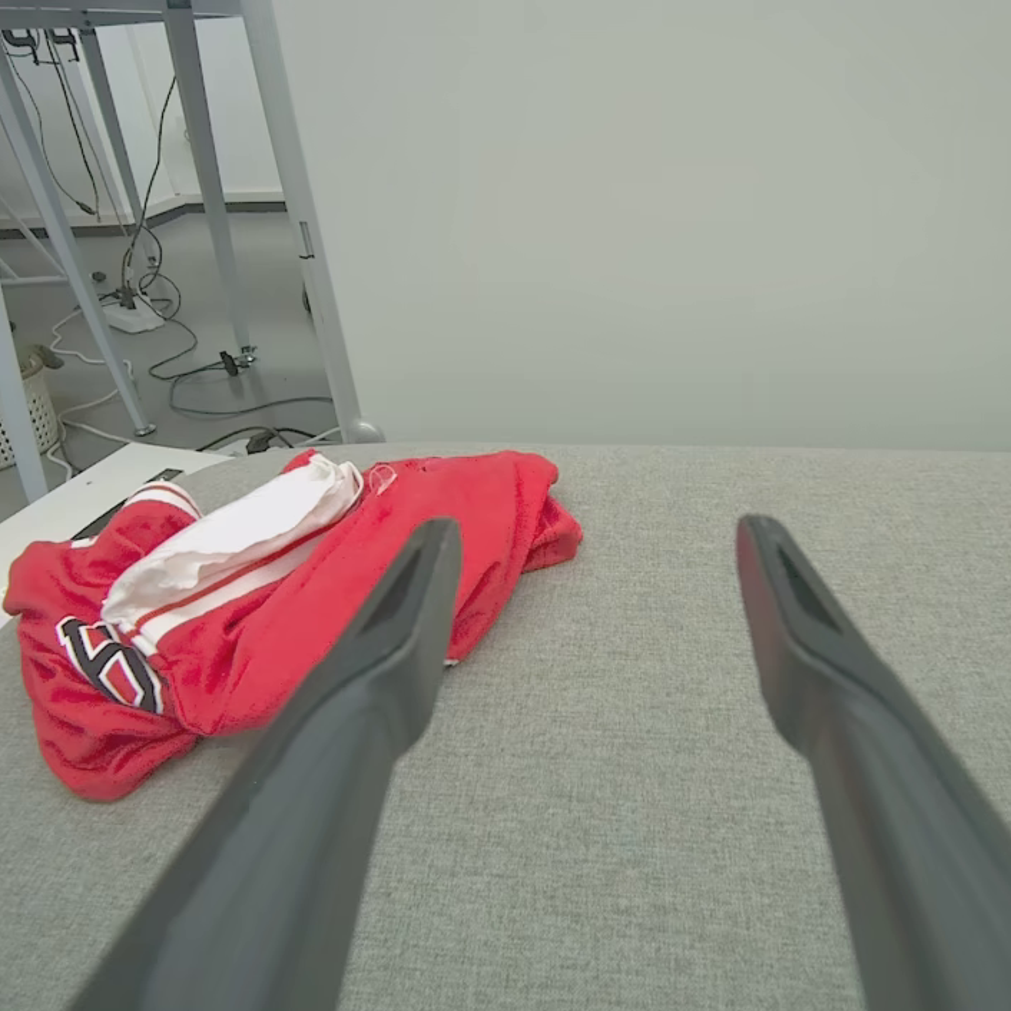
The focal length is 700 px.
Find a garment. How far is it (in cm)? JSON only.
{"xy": [185, 613], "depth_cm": 26.6}
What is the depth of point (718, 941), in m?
0.21
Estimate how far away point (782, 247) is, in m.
0.60
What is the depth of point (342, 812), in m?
0.07
